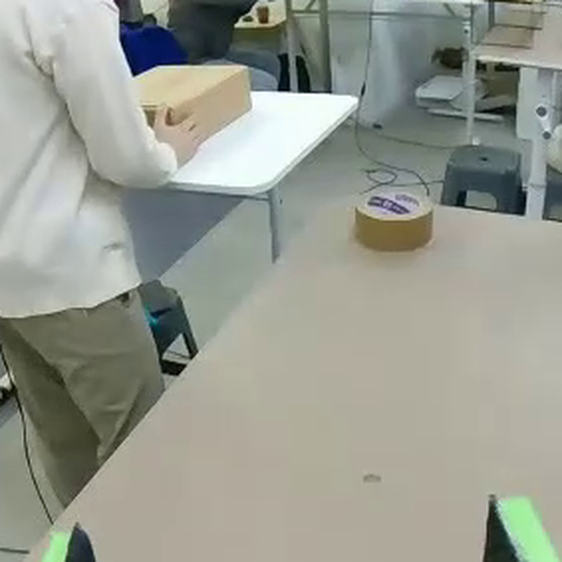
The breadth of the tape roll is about 4.2 inches.
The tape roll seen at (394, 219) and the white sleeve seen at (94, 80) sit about 17.8 inches from each other.
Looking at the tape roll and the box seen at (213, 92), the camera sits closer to the tape roll.
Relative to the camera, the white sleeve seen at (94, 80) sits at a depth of 37.4 inches.
